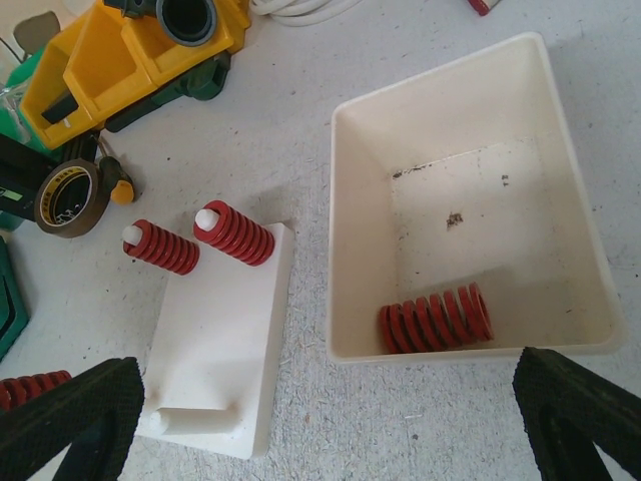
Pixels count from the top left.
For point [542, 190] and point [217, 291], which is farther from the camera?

point [217, 291]

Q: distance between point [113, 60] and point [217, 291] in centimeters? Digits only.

42.5

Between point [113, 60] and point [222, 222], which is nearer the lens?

point [222, 222]

